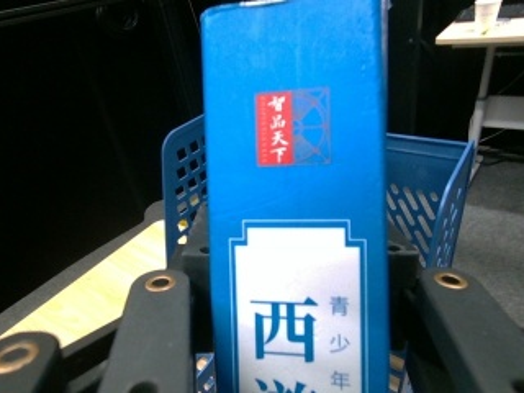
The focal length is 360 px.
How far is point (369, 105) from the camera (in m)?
0.06
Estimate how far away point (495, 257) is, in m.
1.33
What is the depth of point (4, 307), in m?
1.35
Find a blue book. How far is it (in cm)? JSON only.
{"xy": [292, 51], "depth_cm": 6.4}
